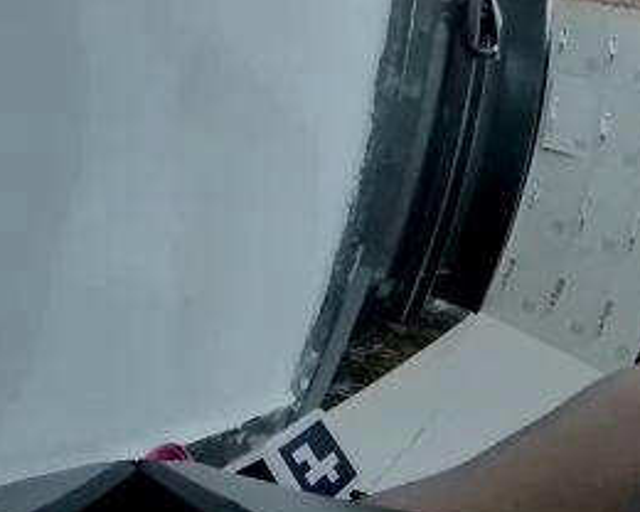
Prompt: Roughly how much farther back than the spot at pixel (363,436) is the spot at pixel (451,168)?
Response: Around 607 mm.

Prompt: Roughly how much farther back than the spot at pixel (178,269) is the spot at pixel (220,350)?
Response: Around 80 mm.

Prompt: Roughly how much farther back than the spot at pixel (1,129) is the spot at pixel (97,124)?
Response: Around 49 mm.

